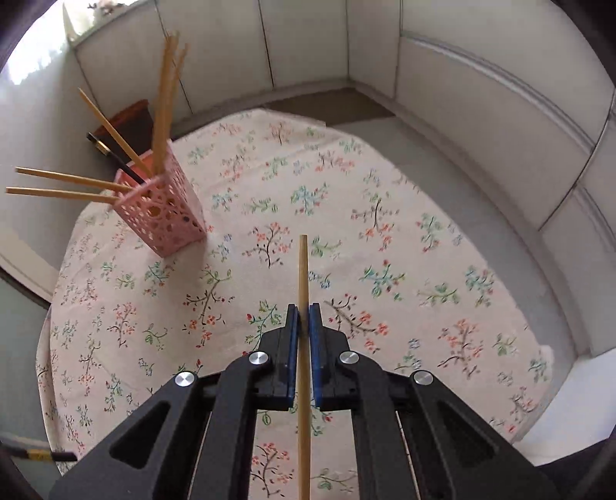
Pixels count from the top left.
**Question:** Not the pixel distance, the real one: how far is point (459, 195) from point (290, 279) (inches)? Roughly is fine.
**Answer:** Looks like 26 inches.

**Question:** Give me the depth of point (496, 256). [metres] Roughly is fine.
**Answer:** Somewhere near 0.49 metres.

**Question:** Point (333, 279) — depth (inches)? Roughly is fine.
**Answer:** The depth is 9 inches.

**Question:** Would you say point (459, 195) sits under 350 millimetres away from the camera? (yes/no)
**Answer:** no

